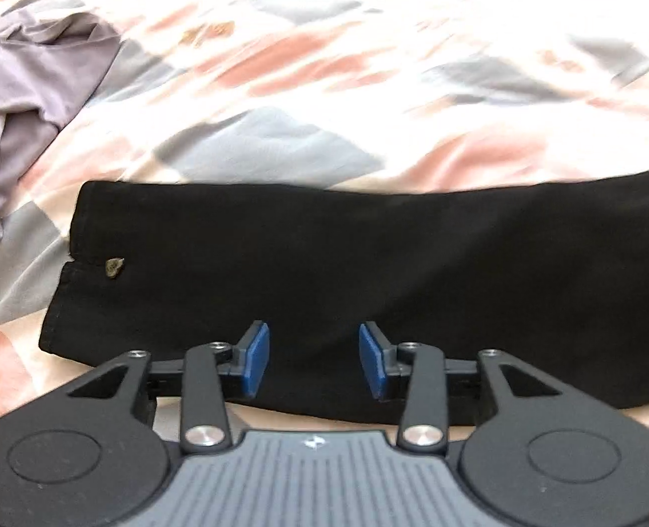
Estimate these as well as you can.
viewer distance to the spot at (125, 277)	27 centimetres.
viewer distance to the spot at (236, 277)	26 centimetres.
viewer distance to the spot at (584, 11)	39 centimetres.
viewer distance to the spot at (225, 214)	28 centimetres.
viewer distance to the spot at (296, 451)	6 centimetres.
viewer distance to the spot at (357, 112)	33 centimetres.
